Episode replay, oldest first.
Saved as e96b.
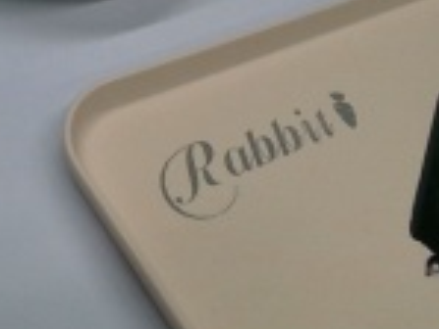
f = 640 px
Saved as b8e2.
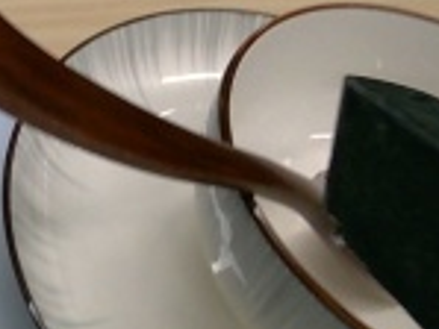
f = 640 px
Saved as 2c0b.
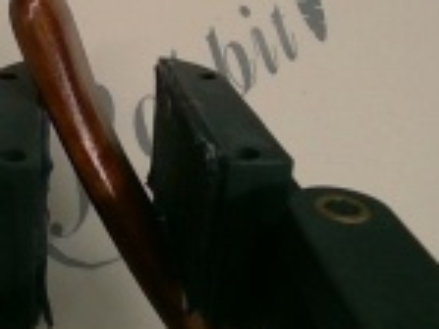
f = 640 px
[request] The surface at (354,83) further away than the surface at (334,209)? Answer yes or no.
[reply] Yes.
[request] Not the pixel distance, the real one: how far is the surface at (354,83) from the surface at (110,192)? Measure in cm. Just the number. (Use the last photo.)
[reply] 9.8
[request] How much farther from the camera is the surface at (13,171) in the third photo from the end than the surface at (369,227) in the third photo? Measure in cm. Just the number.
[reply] 15.2
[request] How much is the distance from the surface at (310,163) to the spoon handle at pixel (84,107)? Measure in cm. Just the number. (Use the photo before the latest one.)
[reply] 11.8
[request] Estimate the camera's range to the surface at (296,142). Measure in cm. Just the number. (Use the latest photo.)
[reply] 15.6
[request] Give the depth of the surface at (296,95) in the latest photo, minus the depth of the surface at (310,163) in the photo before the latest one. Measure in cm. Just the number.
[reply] -4.3
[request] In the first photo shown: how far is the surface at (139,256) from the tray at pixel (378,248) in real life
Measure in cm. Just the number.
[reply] 9.0
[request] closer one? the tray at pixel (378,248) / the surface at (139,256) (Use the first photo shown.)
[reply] surface at (139,256)
